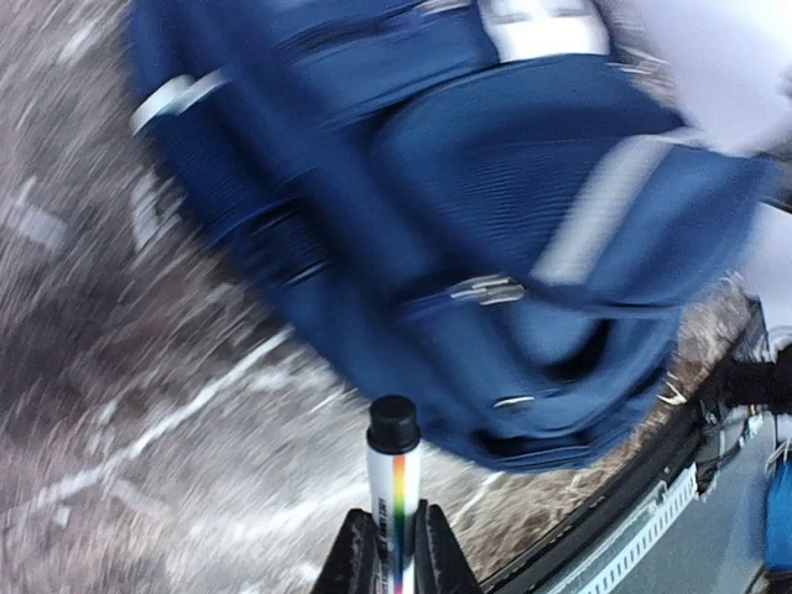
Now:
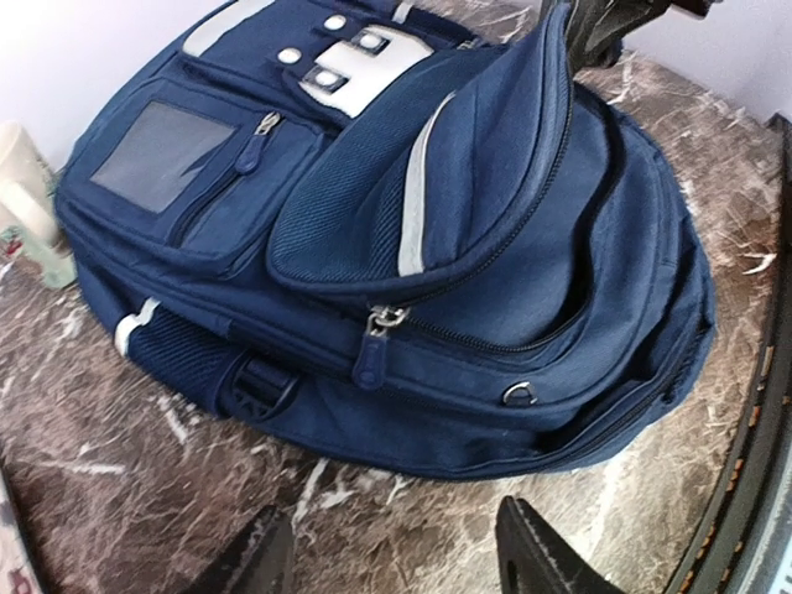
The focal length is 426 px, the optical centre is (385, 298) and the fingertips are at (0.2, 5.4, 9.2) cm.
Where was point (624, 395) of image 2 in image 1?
[561, 446]
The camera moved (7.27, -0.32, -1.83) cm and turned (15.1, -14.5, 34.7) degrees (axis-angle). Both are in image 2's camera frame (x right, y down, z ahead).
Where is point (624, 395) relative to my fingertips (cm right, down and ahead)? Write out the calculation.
Match in image 1: (561, 446)
Lens distortion: noticeable, but triangulation still works here
Without the rotation = (561, 446) rotated by (-15.1, 14.5, -34.7) degrees = (843, 410)
Shift in x = 843 - 624 = 219 px
Pixels from centre = 843 - 385 = 458 px
Depth = (focal length · move right - pixels from centre · move ahead) / shift = (426 · 7.27 - 458 · (-1.83)) / 219 = (3097.02 - (-838.14)) / 219 = 3935.16 / 219 = 18.0 cm
Right of the camera ≈ 11.6 cm
Down from the camera ≈ 4.7 cm
Offset = (right, down, depth) - fingertips = (11.6, 4.7, 18.0) - (0.2, 5.4, 9.2) = (11.4, -0.7, 8.8) cm
Is that point where the fingertips would close? no
